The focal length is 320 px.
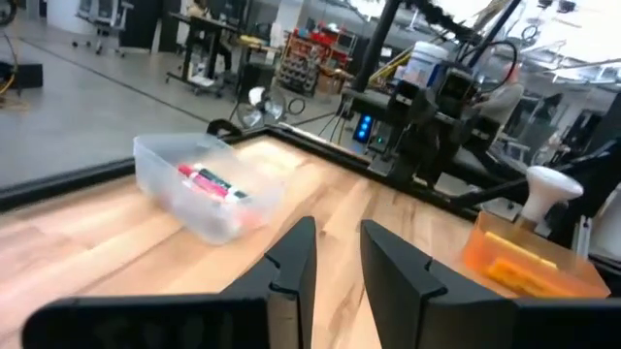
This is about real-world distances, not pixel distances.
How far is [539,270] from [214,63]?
4.305 metres

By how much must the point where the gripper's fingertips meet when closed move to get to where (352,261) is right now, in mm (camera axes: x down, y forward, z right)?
(84, 277, 38)

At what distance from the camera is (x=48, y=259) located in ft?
0.919

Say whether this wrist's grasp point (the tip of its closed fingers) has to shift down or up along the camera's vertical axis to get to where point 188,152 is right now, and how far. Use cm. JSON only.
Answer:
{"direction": "up", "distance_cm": 5.8}

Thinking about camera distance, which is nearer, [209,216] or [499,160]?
[209,216]

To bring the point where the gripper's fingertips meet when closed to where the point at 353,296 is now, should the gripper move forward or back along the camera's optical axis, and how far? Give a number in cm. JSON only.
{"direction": "forward", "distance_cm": 22.5}

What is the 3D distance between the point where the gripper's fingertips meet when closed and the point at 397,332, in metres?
0.041

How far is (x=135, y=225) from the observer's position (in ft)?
1.140

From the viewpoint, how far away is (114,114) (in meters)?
2.758

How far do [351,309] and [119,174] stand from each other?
35.0 centimetres

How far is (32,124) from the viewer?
2269mm

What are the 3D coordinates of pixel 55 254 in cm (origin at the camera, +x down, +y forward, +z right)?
(7.1, 28.6, -23.7)

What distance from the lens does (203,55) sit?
4.100 meters

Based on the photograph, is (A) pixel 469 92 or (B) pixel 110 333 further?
(A) pixel 469 92

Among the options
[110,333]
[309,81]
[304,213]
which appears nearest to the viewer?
[110,333]

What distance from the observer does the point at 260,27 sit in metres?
4.067

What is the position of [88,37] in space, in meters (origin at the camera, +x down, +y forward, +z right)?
(-1.937, 4.295, -3.100)

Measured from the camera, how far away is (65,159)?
1.977 m

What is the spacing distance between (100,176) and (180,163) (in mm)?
109

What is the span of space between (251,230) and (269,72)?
3.598m

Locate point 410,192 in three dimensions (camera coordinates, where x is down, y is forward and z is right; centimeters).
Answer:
(3.1, 64.1, 19.9)

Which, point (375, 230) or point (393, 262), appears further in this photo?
point (375, 230)

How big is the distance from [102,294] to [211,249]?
106 millimetres

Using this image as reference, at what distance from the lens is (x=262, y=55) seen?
12.814 ft

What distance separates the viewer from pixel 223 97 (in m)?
4.027

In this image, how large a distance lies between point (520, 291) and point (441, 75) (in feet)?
1.215

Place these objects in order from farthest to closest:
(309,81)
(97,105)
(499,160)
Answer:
(309,81) → (97,105) → (499,160)
